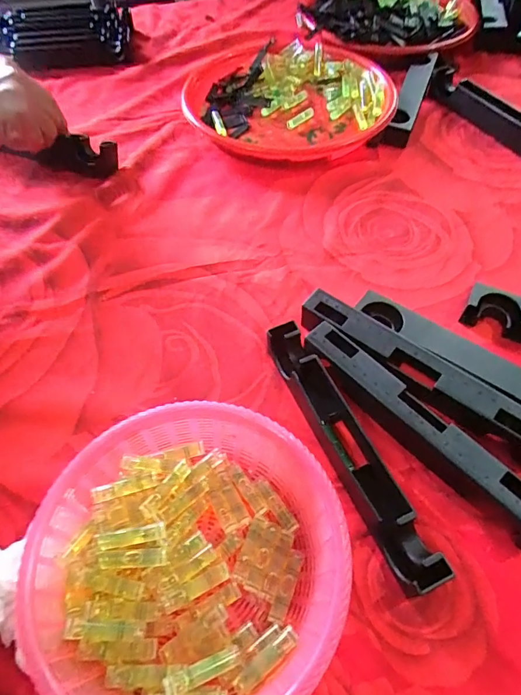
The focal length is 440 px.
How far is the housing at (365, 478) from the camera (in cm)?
30.3
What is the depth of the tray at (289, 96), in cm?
56.3
